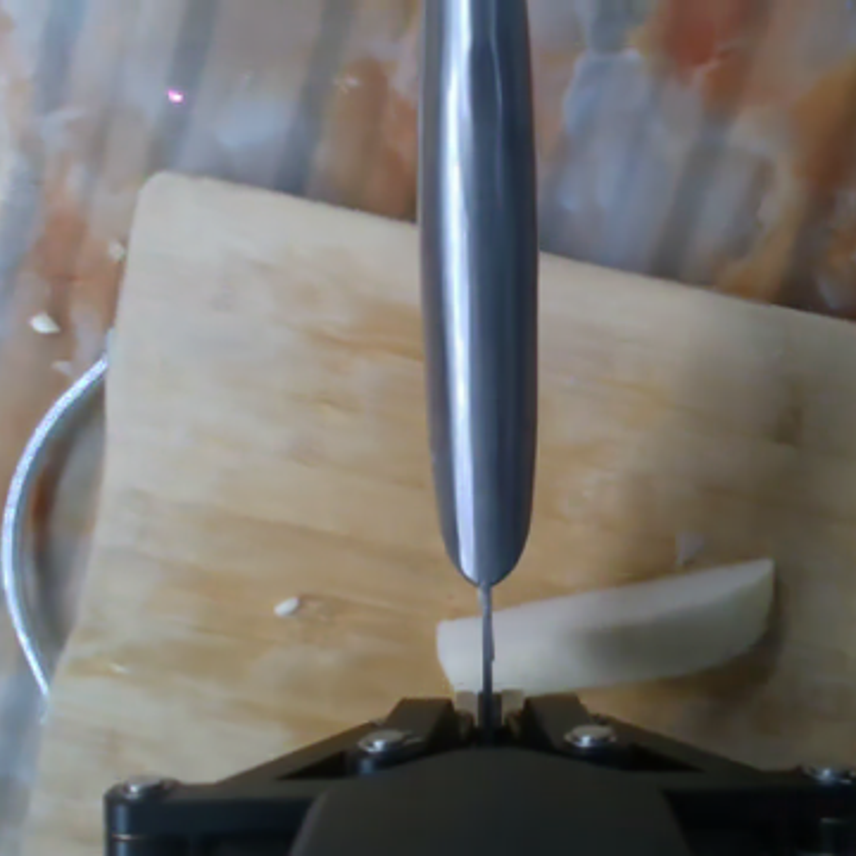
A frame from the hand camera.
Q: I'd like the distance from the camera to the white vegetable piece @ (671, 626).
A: In camera coordinates, the white vegetable piece @ (671, 626) has a depth of 12.5 inches.
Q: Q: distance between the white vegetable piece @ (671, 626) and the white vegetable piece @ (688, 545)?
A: The direct distance between the white vegetable piece @ (671, 626) and the white vegetable piece @ (688, 545) works out to 1.0 inches.
